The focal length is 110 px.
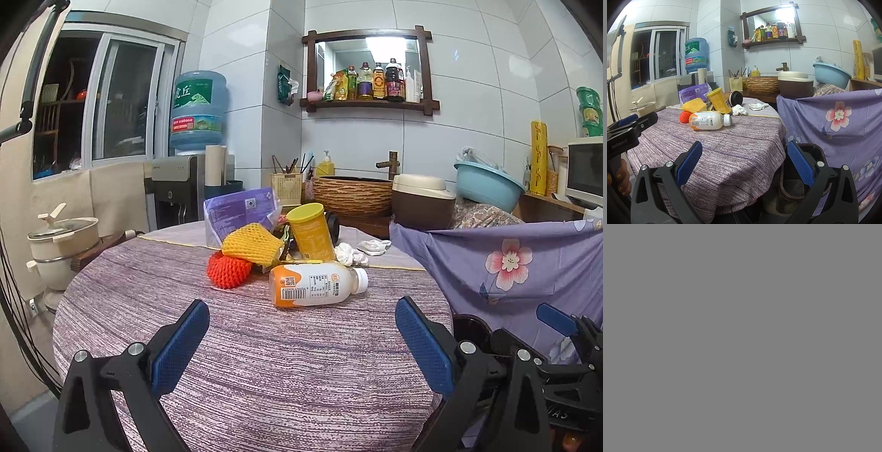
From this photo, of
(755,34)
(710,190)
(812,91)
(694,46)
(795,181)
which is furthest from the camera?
(755,34)

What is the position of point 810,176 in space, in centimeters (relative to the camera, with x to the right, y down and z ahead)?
(5.0, 4.9, 5.7)

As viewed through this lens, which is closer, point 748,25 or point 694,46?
point 694,46

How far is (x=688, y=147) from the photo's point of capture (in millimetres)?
257

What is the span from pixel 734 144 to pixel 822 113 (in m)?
0.523

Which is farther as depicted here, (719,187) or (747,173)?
(747,173)

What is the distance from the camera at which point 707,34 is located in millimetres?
970

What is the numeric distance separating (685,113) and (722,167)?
0.308m

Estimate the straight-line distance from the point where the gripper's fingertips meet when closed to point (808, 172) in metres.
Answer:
0.084

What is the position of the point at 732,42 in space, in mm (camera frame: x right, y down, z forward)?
(-139, -759, 981)

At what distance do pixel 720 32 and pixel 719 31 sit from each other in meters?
0.016

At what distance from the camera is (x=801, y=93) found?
1.998 ft

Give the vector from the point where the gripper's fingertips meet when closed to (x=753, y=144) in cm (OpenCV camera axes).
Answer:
(2.3, 5.0, 14.1)

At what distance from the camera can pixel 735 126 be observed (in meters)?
0.370

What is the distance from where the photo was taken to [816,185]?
1.68 inches

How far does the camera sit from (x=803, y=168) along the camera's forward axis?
0.070m

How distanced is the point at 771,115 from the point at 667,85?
117.1 centimetres

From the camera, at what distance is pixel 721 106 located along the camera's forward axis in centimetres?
43.4

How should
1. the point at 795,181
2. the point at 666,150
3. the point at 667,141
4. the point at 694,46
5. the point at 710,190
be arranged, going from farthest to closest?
the point at 694,46, the point at 795,181, the point at 667,141, the point at 666,150, the point at 710,190

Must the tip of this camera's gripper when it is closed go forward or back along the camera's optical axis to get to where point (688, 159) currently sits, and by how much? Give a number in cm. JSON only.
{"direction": "back", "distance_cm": 5.3}

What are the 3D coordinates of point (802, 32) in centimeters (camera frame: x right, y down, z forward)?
(61.0, -83.9, 76.2)

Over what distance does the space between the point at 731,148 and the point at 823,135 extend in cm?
51.7

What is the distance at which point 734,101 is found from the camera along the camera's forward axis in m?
0.535

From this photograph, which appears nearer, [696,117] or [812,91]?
[696,117]

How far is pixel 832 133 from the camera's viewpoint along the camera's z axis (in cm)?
39.9

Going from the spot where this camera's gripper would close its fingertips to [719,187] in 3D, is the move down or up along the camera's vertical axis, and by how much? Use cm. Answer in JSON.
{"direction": "down", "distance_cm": 11.1}

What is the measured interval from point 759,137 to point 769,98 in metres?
0.503
